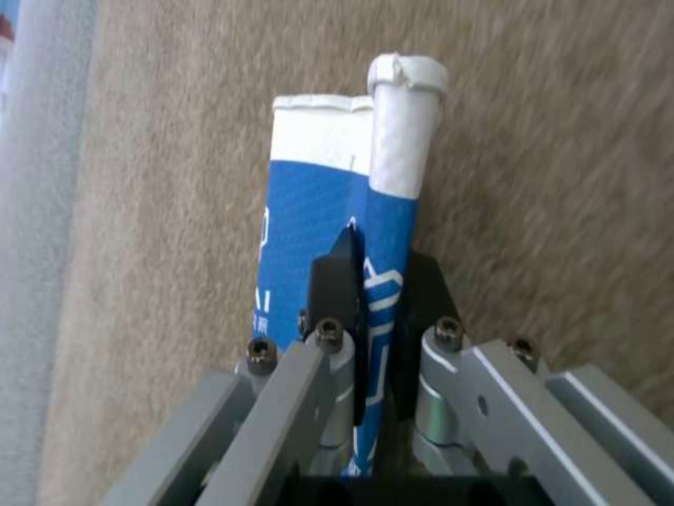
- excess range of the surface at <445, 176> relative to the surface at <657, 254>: 3.6 centimeters
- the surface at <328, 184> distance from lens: 13.3 centimeters
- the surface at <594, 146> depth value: 8.3 centimeters
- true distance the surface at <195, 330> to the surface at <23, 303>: 70.1 centimeters
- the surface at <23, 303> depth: 66.0 centimeters
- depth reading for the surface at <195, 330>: 20.6 centimeters
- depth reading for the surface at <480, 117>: 10.3 centimeters
